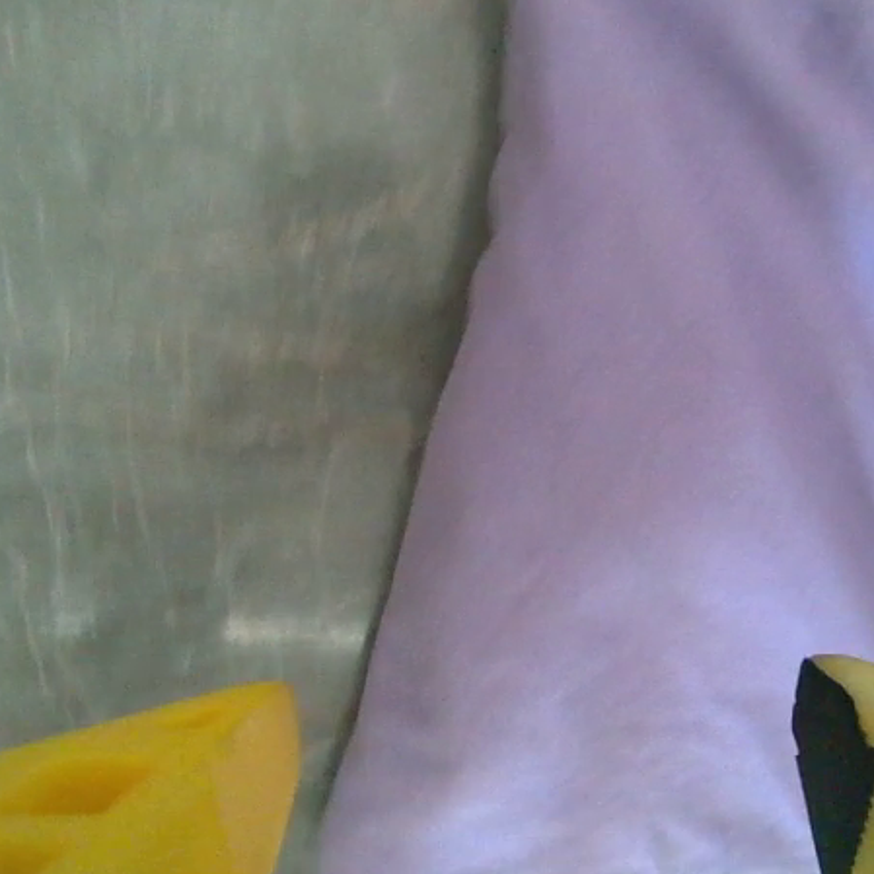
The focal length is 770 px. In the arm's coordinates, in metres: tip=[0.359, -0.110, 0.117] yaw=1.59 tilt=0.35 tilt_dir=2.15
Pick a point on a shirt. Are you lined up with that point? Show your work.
Shirt: pixel (758, 433)
Where the gripper would land: (420, 449)
Gap right in the image ≈ 0.086 m
Gap up in the image ≈ -0.001 m
Image right, in the arm's axes = (cos(yaw), sin(yaw)) = (cos(1.59), sin(1.59)) = (-0.019, 1.000)
Image up, in the arm's axes = (-sin(yaw), cos(yaw)) = (-1.000, -0.019)
Move = gap right · image right + gap up · image up = 0.086 · (-0.019, 1.000) + (-0.001) · (-1.000, -0.019) = (-0.001, 0.086) m
New position = tip + move = (0.359, -0.110) + (-0.001, 0.086) = (0.358, -0.024) m
Length of the move = √((-0.001)² + 0.086²) = 0.086 m
Lined up (within 0.02 m)? 0.086 ≥ 0.02, so no
